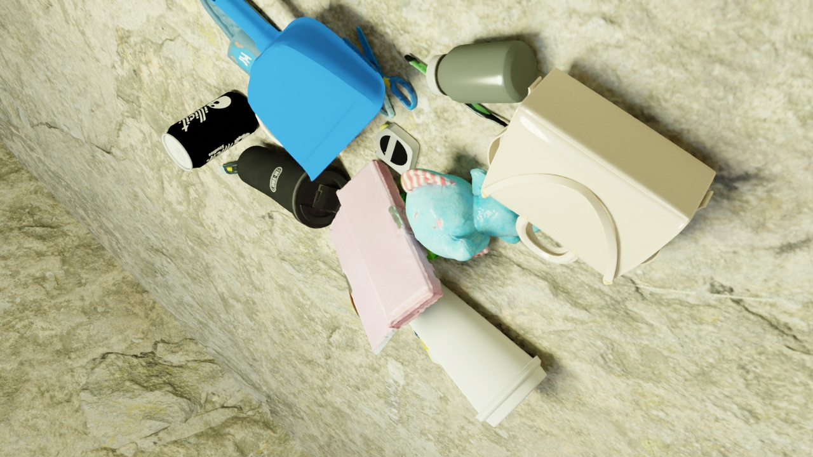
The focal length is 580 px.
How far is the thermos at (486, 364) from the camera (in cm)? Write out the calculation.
Edges: (427, 307), (521, 401)
Real size parallel to the image plane ≈ 20.6 cm
Apparent size = √((521 − 427)² + (401 − 307)²) = 133 px
Distance = focal length × real size ÷ apparent size = 580 × 20.6 ÷ 133 = 89.8 cm
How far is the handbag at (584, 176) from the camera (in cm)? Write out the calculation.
Edges: (505, 128), (672, 239)
Real size parallel to the image plane ≈ 20.3 cm
Apparent size = √((672 − 505)² + (239 − 128)²) = 201 px
Distance = focal length × real size ÷ apparent size = 580 × 20.3 ÷ 201 = 58.6 cm
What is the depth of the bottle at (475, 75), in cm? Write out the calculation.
Edges: (426, 73), (538, 72)
Real size parallel to the image plane ≈ 11.5 cm
Apparent size = √((538 − 426)² + (73 − 72)²) = 112 px
Distance = focal length × real size ÷ apparent size = 580 × 11.5 ÷ 112 = 59.6 cm
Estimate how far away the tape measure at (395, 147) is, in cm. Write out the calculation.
Edges: (376, 134), (416, 164)
Real size parallel to the image plane ≈ 6.8 cm
Apparent size = √((416 − 376)² + (164 − 134)²) = 50 px
Distance = focal length × real size ÷ apparent size = 580 × 6.8 ÷ 50 = 78.9 cm
